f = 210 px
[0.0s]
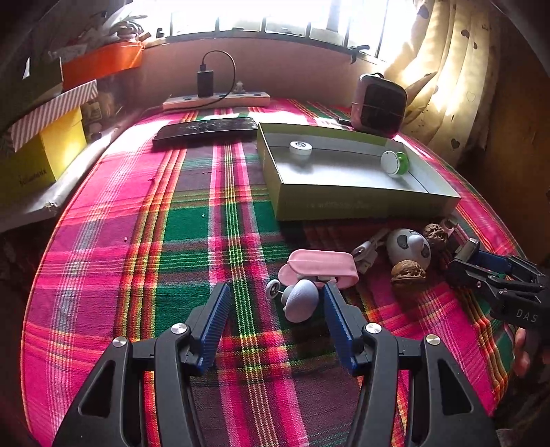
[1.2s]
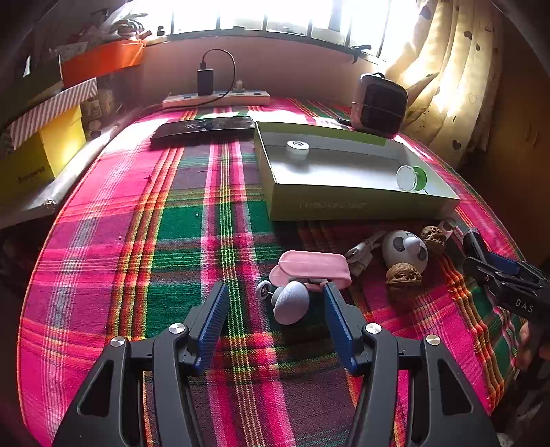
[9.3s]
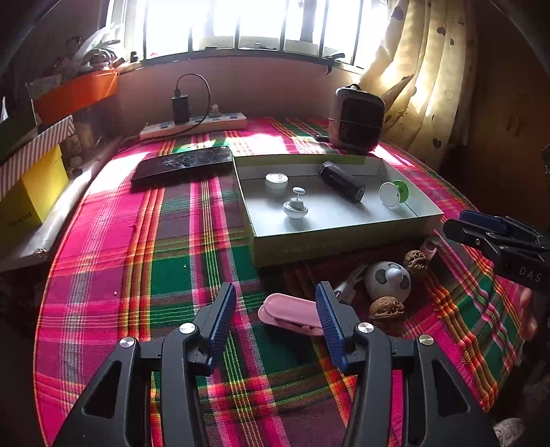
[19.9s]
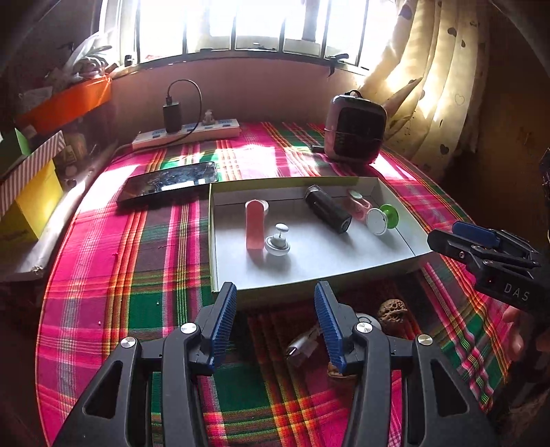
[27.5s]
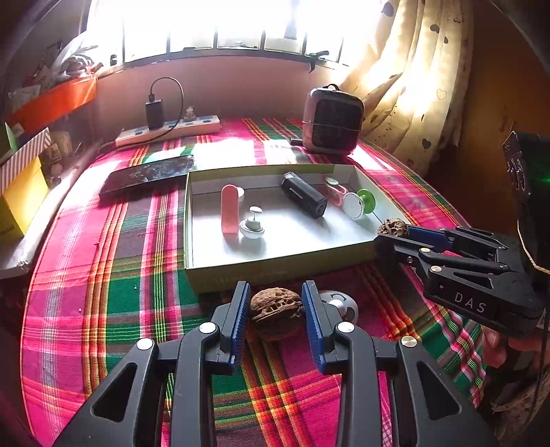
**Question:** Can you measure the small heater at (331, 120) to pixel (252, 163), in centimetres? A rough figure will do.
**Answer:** 17

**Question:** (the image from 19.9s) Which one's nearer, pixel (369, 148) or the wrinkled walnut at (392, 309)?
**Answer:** wrinkled walnut at (392, 309)

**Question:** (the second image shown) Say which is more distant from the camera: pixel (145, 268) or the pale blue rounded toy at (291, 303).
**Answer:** pixel (145, 268)

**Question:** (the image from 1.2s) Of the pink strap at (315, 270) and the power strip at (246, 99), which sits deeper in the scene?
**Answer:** power strip

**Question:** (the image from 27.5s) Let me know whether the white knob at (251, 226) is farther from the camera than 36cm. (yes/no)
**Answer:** no

